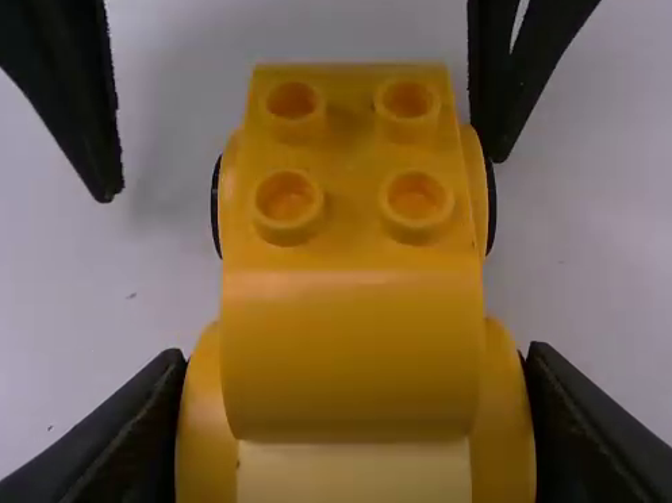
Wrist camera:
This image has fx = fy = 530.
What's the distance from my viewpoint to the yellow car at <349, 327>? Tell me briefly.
I'd say 0.067 meters.
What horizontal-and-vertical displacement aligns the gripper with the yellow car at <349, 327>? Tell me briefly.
0.001 meters to the left and 0.027 meters up should do it.
